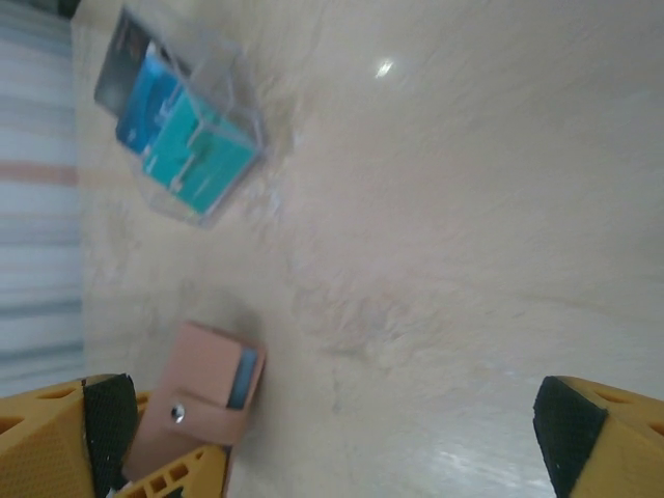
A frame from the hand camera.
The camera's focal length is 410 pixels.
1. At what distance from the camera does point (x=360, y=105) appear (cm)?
21.2 cm.
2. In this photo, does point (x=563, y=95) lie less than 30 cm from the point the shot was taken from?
Yes.
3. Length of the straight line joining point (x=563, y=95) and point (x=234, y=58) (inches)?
9.1 in.
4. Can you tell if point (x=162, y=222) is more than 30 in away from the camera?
No.
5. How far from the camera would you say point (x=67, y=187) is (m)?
0.708 m.
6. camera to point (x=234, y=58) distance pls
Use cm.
29.5 cm.
